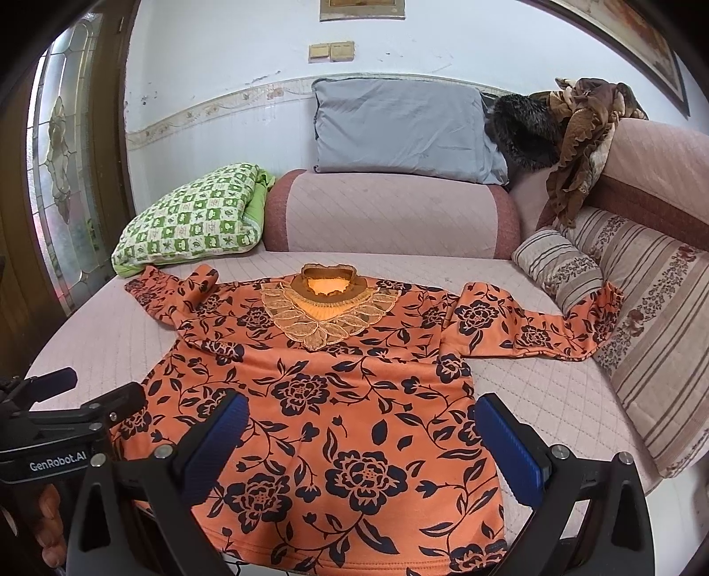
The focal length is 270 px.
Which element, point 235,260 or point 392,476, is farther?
point 235,260

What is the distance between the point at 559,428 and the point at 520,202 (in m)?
0.76

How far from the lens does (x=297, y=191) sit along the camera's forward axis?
74.1 cm

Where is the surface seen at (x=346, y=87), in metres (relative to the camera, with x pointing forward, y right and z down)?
(0.677, -0.045, -0.740)

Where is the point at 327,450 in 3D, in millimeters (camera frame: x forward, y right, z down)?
(254, -34, 143)

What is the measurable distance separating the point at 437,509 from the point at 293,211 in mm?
763

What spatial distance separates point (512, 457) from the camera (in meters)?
0.07

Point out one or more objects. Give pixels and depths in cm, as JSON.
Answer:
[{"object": "pink quilted sofa seat", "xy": [554, 399], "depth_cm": 29.8}]

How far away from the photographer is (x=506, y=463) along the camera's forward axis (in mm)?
77

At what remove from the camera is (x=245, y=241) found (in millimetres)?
669

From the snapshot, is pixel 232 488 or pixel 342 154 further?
pixel 342 154

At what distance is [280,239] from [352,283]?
35.0 centimetres

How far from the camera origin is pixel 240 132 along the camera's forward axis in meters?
0.84

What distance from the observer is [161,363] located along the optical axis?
0.34 m

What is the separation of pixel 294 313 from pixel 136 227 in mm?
635

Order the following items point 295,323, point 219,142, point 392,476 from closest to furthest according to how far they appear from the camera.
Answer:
point 392,476, point 295,323, point 219,142

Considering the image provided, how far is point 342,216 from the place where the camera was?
0.73 m

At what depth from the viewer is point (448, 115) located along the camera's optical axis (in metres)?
0.68
